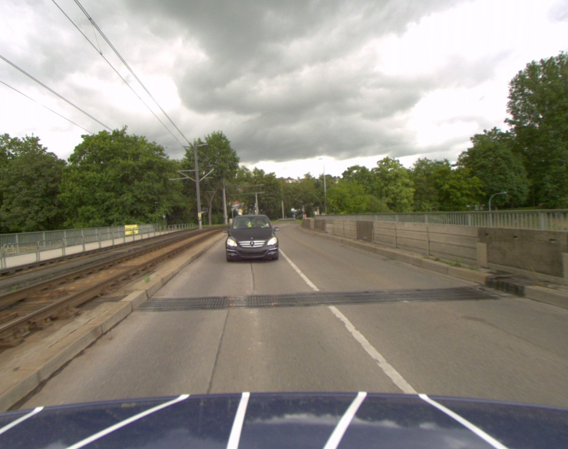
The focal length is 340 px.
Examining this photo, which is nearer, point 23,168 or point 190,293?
point 190,293

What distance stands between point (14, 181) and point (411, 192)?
210ft

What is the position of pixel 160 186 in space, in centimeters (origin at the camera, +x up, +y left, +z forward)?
(509, 1657, 4399)

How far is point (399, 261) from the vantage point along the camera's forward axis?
1083cm

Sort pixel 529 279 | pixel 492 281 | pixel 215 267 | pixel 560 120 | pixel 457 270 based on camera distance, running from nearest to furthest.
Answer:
1. pixel 529 279
2. pixel 492 281
3. pixel 457 270
4. pixel 215 267
5. pixel 560 120

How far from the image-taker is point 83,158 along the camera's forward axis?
4456 cm

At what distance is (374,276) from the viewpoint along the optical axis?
9242mm

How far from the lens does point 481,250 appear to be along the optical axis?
7.91 metres

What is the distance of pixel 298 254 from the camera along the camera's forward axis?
46.1 ft

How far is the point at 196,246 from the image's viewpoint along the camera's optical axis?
1810 centimetres

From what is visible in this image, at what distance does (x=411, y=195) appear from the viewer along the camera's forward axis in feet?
214

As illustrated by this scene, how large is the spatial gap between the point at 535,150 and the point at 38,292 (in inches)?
3767

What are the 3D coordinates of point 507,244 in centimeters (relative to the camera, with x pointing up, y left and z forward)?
(-38, -423, 716)

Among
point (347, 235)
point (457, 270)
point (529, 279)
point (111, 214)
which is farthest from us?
point (111, 214)

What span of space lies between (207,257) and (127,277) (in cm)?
554

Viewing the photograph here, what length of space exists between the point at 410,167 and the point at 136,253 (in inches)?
3043

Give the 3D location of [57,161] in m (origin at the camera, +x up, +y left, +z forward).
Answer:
(9.97, 35.86, 50.55)

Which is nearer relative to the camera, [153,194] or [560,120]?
[153,194]

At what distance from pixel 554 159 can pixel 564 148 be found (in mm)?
2739

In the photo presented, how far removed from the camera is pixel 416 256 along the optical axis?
10914mm

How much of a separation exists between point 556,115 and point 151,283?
91.9 m

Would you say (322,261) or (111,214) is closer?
(322,261)

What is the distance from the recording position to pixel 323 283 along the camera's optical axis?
27.4 feet
